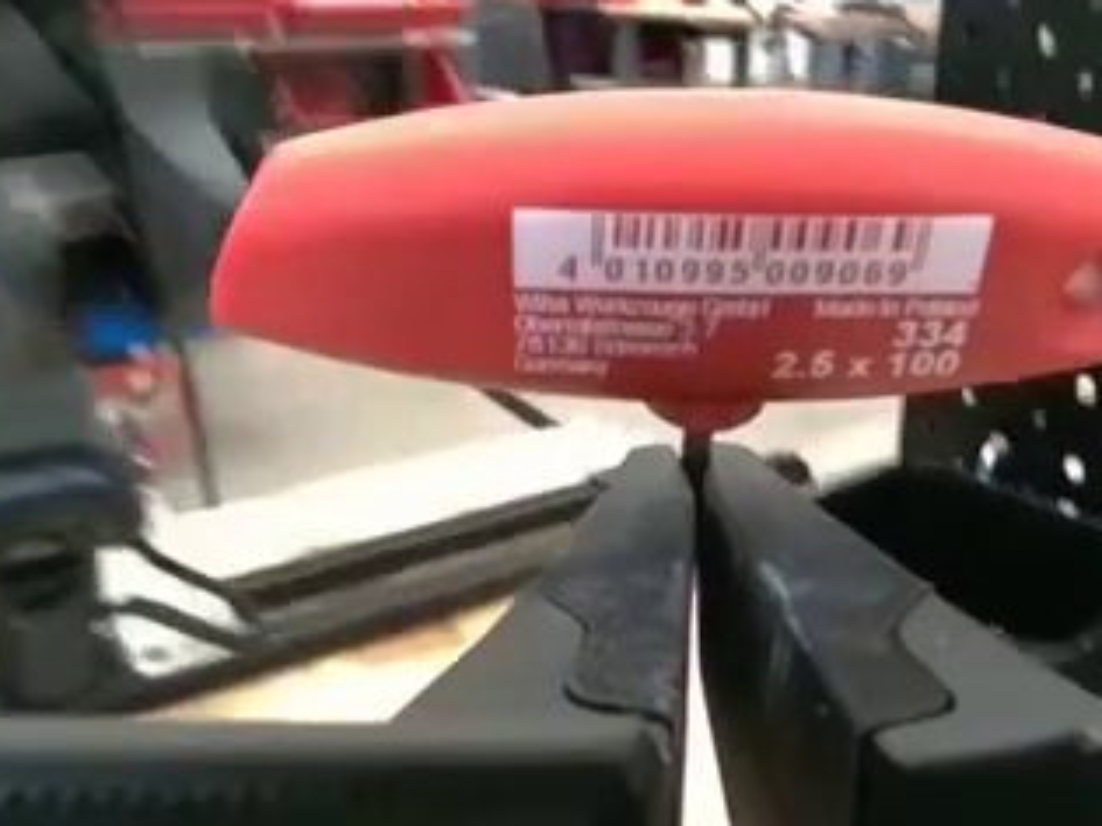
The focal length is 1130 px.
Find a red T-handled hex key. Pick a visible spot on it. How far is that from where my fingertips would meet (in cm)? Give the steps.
Where the fingertips would meet: at (682, 484), depth ≈ 10.9 cm
Red T-handled hex key: at (704, 253), depth ≈ 8.2 cm
Forward = object depth − fingertip depth = 8.2 − 10.9 = -2.7 cm
Right of the fingertips ≈ -0.1 cm
Down from the fingertips ≈ -2.1 cm
Distance = √(forward² + right² + down²) = √((-2.7)² + (-0.1)² + (-2.1)²) = 3.4 cm
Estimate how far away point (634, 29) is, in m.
4.15
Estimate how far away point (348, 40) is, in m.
3.53
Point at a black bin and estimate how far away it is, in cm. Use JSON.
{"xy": [1040, 568], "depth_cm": 33.7}
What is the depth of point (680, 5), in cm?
413.8
